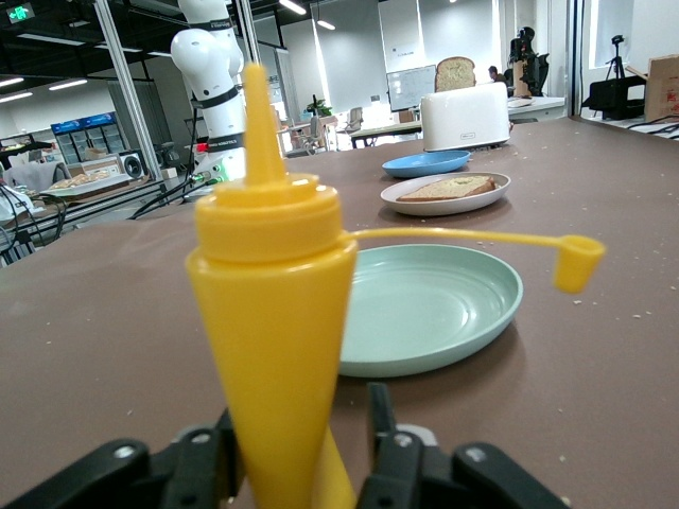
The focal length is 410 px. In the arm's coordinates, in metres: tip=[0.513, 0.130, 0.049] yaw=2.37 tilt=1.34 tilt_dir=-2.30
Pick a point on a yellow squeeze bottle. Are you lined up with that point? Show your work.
Yellow squeeze bottle: pixel (272, 262)
Going straight down, the gripper lands at: (341, 507)
Error right in the picture ~ 0.012 m, ignoring height (the point only appears left of the landing spot because of the viewpoint)
Error up in the picture ~ -0.058 m, ignoring height (the point only appears above the landing spot because of the viewpoint)
Picture right, in the arm's axes = (cos(yaw), sin(yaw)) = (cos(2.37), sin(2.37)) = (-0.717, 0.697)
Picture up, in the arm's axes = (-sin(yaw), cos(yaw)) = (-0.697, -0.717)
Move = error right * picture right + error up * picture up = 0.012 * (-0.717, 0.697) + (-0.058) * (-0.697, -0.717) = (0.032, 0.050) m
Target = tip + move = (0.513, 0.130) + (0.032, 0.050) = (0.545, 0.180) m
Distance to move = sqrt(0.032**2 + 0.050**2) = 0.059 m
Lined up (within 0.02 m)? 0.059 >= 0.02, so no
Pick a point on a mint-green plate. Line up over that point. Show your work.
Mint-green plate: pixel (430, 302)
Going straight down, the gripper lands at: (341, 507)
Error right in the picture ~ 0.077 m
Error up in the picture ~ 0.171 m
Picture right, in the arm's axes = (cos(yaw), sin(yaw)) = (cos(2.37), sin(2.37)) = (-0.717, 0.697)
Picture up, in the arm's axes = (-sin(yaw), cos(yaw)) = (-0.697, -0.717)
Move = error right * picture right + error up * picture up = 0.077 * (-0.717, 0.697) + 0.171 * (-0.697, -0.717) = (-0.174, -0.069) m
Target = tip + move = (0.513, 0.130) + (-0.174, -0.069) = (0.339, 0.061) m
Distance to move = sqrt((-0.174)**2 + (-0.069)**2) = 0.187 m
Lined up already (within 0.02 m)? 0.187 >= 0.02, so no
